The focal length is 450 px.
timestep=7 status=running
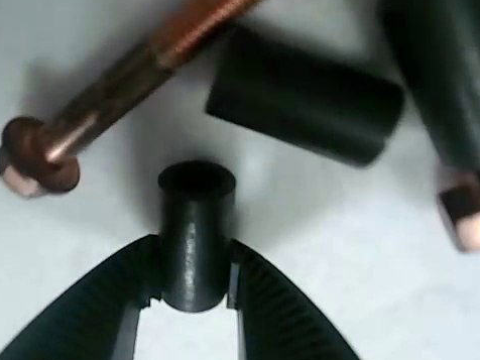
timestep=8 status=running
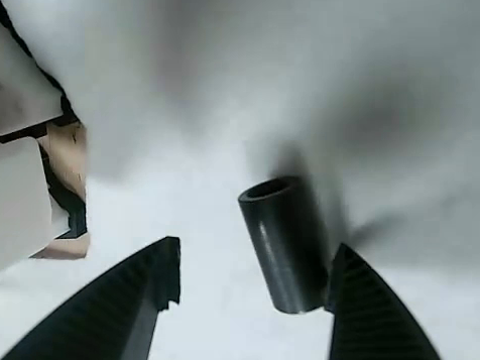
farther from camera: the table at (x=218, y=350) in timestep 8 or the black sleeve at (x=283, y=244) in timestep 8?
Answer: the table
